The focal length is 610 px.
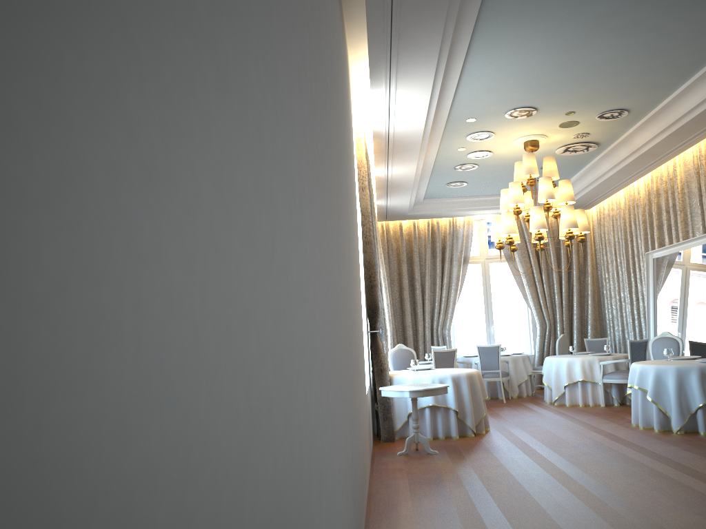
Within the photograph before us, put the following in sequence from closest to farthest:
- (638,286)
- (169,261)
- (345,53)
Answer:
(169,261) < (345,53) < (638,286)

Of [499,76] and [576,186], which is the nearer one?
[499,76]

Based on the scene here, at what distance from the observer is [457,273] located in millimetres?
14168

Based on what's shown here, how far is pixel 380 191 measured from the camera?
37.7 ft

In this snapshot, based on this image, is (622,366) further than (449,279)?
No

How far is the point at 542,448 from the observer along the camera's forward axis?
701 centimetres

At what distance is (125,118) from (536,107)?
838 centimetres

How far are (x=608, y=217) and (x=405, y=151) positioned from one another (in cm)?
667

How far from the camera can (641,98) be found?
26.4 ft

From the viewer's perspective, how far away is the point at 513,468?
20.0 feet

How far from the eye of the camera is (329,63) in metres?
3.31

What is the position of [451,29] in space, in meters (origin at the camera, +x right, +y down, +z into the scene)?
(0.90, -2.14, 5.58)

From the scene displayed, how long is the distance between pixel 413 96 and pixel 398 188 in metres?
4.36

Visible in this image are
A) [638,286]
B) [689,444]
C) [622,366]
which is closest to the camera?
[689,444]

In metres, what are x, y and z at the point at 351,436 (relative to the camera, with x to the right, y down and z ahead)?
(-0.01, 0.98, 3.47)

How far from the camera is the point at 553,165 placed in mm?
9444

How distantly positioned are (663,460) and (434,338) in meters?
8.02

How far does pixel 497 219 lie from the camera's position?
955 cm

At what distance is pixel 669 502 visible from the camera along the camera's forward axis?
15.4ft

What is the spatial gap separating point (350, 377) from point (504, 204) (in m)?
6.56

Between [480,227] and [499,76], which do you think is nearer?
[499,76]

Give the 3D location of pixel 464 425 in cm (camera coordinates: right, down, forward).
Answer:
(148, 214, 812)

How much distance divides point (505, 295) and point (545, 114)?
1309 cm
